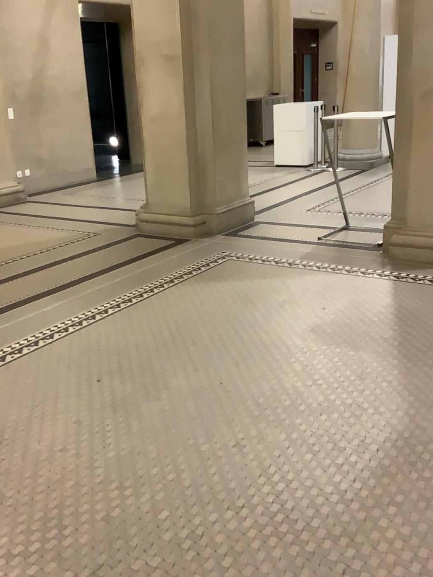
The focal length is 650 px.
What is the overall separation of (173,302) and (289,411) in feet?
5.50

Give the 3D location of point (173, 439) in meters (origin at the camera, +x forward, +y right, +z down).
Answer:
(2.81, -0.19, 0.65)

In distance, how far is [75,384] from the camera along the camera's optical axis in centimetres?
336

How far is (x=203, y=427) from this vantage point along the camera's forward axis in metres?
2.90

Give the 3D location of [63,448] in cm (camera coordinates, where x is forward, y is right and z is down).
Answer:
(277, -65, 68)

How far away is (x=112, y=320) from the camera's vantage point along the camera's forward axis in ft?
13.8

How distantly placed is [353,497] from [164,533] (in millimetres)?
697

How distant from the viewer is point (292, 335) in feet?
12.6

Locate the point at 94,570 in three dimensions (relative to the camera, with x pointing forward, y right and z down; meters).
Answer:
(2.09, -0.39, 0.90)

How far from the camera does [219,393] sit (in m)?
3.20

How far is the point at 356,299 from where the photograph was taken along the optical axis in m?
4.40

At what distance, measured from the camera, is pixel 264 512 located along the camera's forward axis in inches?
91.7

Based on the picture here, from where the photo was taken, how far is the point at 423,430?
281 cm

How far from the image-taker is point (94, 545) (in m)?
2.20
